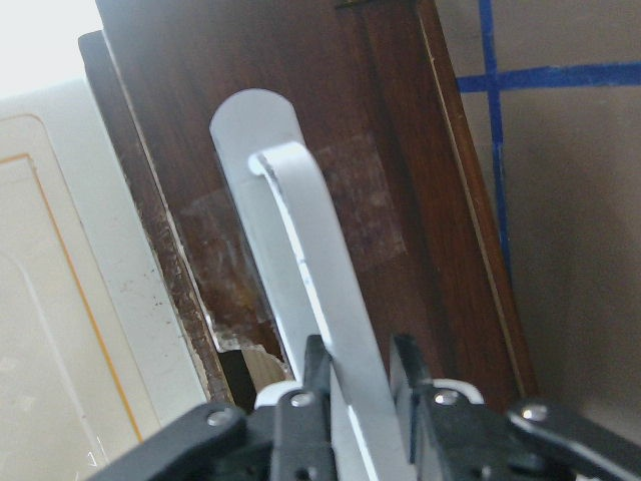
<question>closer one? the white handle at 321,300 / point 122,174</question>
<answer>The white handle at 321,300</answer>
<question>Which has the larger depth value, point 493,161 or point 146,79?</question>
<answer>Point 493,161</answer>
<question>Give me the range from the camera to point 424,296. (Unit: centimeters)</question>
<answer>29.2 centimeters</answer>
<question>Measure the straight-line distance from point 424,296 to the white handle at 321,300. (Unit: centimeters)</question>
<answer>17.5 centimeters</answer>
<question>How far back from the lens is point 402,147 in centimeters?</question>
<answer>28.4 centimeters</answer>
<question>Which of point 409,118 and point 101,130 is the camera farther from?</question>
<answer>Point 409,118</answer>
